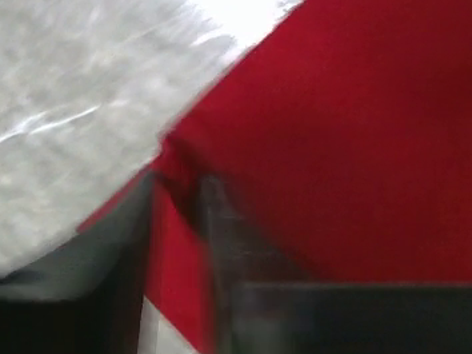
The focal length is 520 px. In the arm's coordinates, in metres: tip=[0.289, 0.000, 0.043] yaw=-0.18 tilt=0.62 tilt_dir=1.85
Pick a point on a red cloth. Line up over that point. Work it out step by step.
Red cloth: at (426, 130)
Spot straight below the gripper: (213, 143)
Error right in the picture ≈ 0.066 m
Error up in the picture ≈ 0.013 m
Picture right, in the arm's axes = (cos(yaw), sin(yaw)) = (cos(-0.18), sin(-0.18)) = (0.984, -0.179)
Picture up, in the arm's axes = (-sin(yaw), cos(yaw)) = (0.179, 0.984)
Move = error right × picture right + error up × picture up = 0.066 × (0.984, -0.179) + 0.013 × (0.179, 0.984) = (0.067, 0.001) m
New position = tip + move = (0.289, 0.000) + (0.067, 0.001) = (0.356, 0.001) m
Distance to move = √(0.067² + 0.001²) = 0.067 m
Lined up to begin with (within 0.02 m)? 0.067 ≥ 0.02, so no
